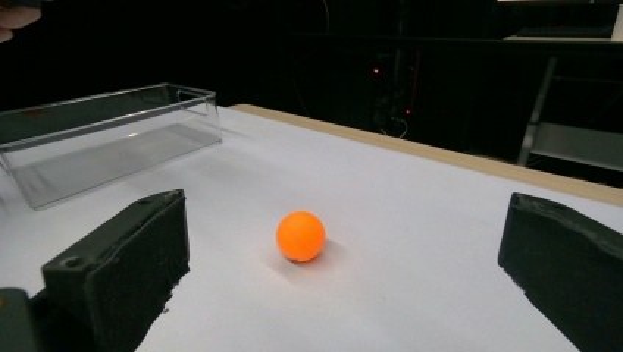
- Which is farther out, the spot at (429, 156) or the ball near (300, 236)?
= spot at (429, 156)
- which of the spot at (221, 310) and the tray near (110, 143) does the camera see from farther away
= tray near (110, 143)
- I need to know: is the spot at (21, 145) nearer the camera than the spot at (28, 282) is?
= No
